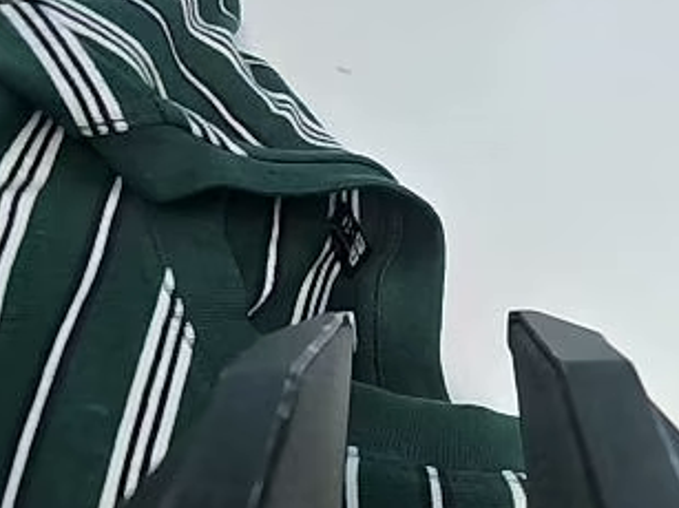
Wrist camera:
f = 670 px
The camera is separated from the point at 43,418 by 5 inches.
Between the point at 38,266 and the collar at 359,230, the one that comes first in depth is the point at 38,266.
Of the point at 158,305 and the point at 337,387, the camera is farther from the point at 158,305.
Of the two, the point at 63,144 and the point at 673,451, the one nearest the camera is the point at 673,451.
distance from the collar at 359,230 to the point at 38,266 is roughly 3 inches
Measured from the camera, the point at 394,195 is 7 inches away.
The actual distance between the point at 673,451 and the point at 394,195 is close to 5 inches.
